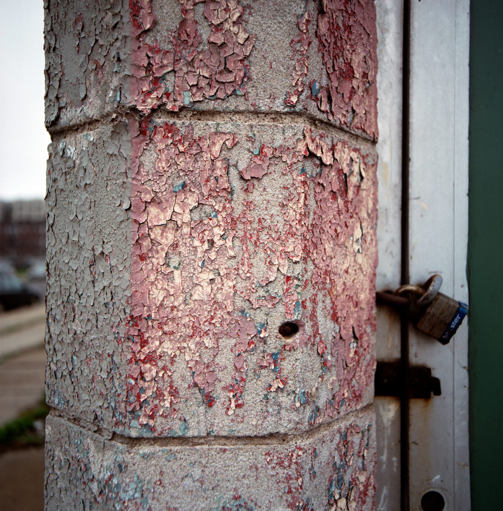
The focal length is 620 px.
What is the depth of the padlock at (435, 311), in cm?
46.9
